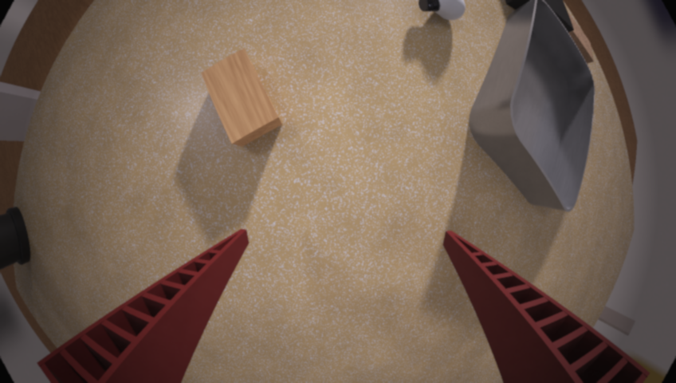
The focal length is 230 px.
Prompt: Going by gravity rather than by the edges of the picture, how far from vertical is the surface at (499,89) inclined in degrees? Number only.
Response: 0

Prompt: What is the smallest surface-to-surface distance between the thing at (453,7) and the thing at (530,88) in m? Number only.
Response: 0.054

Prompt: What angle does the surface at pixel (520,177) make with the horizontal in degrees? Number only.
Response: 90

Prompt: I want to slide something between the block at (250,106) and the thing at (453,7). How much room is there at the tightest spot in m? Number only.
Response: 0.148

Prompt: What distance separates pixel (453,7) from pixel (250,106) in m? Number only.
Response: 0.185

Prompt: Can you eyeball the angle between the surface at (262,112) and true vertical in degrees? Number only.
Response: 90

